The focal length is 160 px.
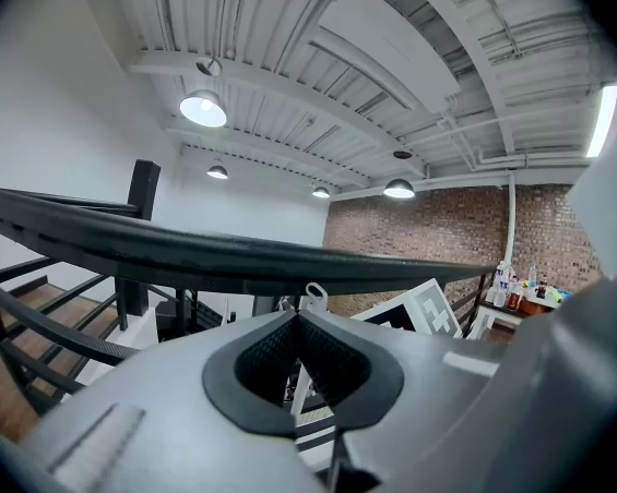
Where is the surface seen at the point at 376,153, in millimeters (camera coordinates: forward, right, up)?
(3256, 1556, 2062)

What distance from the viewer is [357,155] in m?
3.578

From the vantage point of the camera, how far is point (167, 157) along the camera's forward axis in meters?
2.767

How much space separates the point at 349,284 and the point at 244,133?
404.6cm

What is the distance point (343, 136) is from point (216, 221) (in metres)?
4.144

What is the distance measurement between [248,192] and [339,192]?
346.4 centimetres

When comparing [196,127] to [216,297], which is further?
[216,297]

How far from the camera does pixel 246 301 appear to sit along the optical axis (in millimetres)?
5404

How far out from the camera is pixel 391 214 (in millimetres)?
4087

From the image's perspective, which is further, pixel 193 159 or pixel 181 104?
pixel 193 159

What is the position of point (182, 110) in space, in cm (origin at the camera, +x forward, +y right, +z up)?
(103.4, -121.6, 132.8)

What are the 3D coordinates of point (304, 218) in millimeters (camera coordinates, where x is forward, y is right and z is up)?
(5865, -151, 1005)

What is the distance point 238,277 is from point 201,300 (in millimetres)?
5758

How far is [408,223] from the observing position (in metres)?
3.623

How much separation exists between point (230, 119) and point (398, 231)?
15.025ft

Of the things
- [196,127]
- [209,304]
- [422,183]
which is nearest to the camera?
[196,127]

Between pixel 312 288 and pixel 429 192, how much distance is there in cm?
417.8

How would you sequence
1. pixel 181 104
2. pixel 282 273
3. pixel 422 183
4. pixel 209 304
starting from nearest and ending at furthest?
pixel 282 273, pixel 181 104, pixel 422 183, pixel 209 304

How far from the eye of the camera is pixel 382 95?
5.370 ft

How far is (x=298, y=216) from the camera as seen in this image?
5.754m

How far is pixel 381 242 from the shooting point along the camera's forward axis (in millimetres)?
4305

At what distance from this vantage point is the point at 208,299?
4.684 m

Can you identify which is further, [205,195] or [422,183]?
[205,195]
